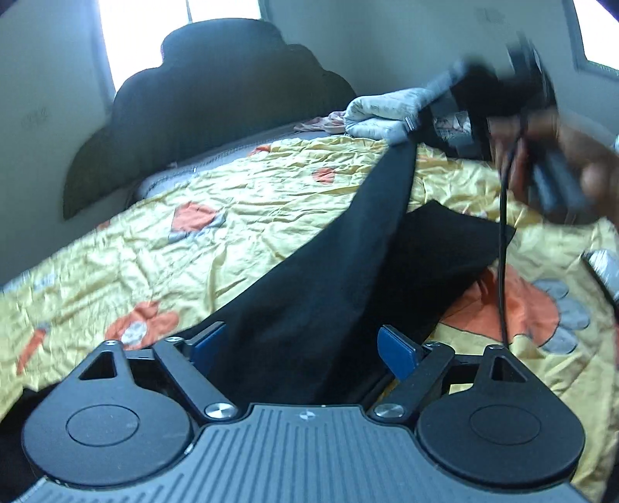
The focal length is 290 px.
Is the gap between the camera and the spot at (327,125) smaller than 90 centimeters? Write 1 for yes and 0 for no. 0
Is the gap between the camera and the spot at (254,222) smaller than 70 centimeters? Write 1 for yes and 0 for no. 1
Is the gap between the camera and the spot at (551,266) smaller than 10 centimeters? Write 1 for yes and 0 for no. 0
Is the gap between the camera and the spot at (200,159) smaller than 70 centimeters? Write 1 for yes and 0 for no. 0
